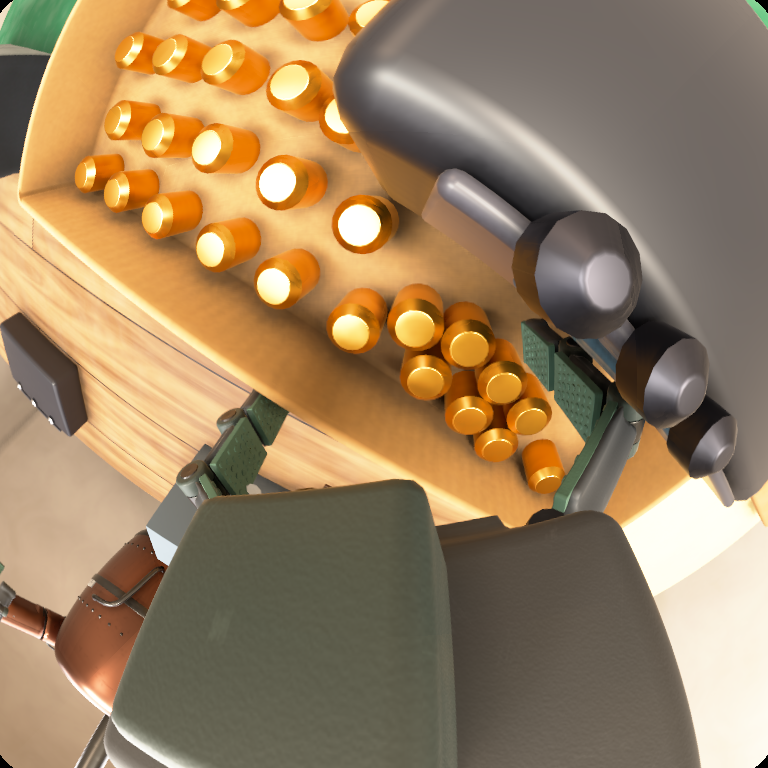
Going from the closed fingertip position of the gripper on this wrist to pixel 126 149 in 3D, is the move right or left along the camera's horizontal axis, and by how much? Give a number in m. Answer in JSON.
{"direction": "left", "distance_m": 0.220}

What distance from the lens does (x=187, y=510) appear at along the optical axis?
10.78 inches

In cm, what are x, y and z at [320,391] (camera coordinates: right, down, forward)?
(-3.5, 0.4, 17.6)

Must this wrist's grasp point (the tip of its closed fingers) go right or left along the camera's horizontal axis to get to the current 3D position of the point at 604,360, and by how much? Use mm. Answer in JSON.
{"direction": "right", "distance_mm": 45}

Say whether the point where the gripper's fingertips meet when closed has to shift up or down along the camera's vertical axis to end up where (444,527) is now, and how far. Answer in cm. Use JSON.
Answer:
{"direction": "down", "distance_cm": 3.5}

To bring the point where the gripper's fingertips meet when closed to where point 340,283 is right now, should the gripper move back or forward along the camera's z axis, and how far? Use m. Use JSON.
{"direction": "forward", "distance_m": 0.030}

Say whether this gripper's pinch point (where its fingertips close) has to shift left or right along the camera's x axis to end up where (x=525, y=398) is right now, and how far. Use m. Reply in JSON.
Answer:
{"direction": "right", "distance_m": 0.082}

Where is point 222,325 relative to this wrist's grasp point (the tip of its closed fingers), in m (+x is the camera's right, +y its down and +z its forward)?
(-0.098, -0.025, -0.008)

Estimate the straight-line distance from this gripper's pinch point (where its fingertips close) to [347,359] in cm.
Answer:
5.3

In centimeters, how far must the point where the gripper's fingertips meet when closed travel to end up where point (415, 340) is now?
1.9

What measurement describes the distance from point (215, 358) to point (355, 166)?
0.135m

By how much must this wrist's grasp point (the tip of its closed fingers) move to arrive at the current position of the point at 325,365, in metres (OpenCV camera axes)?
(-0.043, -0.003, 0.023)

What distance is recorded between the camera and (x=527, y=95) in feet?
0.104

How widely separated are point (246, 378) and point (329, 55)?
201mm

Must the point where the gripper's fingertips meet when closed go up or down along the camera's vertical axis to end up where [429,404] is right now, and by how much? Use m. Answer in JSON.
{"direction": "down", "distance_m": 0.023}

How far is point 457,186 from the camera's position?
0.040m

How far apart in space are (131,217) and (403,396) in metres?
0.258

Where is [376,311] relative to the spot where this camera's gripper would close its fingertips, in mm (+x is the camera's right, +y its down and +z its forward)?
(-12, -33, 10)

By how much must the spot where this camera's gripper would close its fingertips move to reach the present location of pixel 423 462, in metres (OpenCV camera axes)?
(0.016, 0.054, 0.012)

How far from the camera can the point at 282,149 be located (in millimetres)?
157
